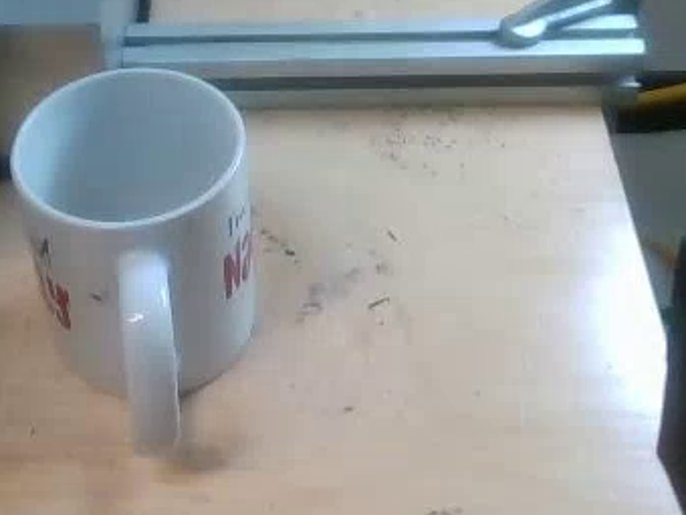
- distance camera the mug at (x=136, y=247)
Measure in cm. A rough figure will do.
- Looks like 41 cm.
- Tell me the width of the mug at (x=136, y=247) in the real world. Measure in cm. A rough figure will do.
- About 8 cm across.
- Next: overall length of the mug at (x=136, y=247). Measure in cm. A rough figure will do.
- Roughly 12 cm at its longest.
